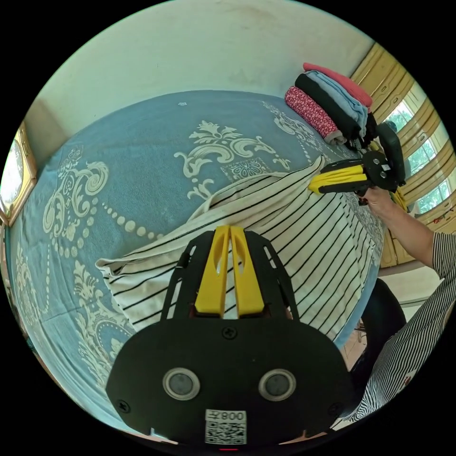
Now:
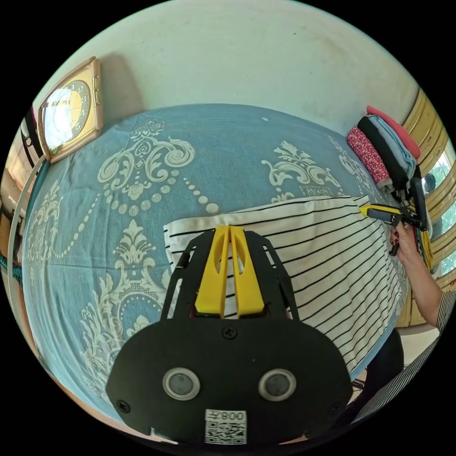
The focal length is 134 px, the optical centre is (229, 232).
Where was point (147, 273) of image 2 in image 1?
[101, 303]
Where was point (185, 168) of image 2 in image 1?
[102, 192]
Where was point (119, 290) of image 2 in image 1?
[90, 323]
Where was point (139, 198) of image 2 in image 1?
[75, 238]
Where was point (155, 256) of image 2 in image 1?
[100, 287]
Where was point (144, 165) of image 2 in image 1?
[71, 202]
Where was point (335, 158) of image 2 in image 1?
[270, 123]
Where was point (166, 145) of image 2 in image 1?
[85, 172]
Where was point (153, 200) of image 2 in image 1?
[84, 235]
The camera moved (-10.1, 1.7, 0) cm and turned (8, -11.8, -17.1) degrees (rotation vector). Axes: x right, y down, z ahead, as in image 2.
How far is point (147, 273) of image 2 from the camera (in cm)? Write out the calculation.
Same point in image 1: (101, 303)
Lens distortion: too large to triangulate
Estimated depth ~ 19.0 cm
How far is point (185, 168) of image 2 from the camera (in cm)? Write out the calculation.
Same point in image 1: (102, 192)
Lens distortion: too large to triangulate
Estimated depth ~ 27.3 cm
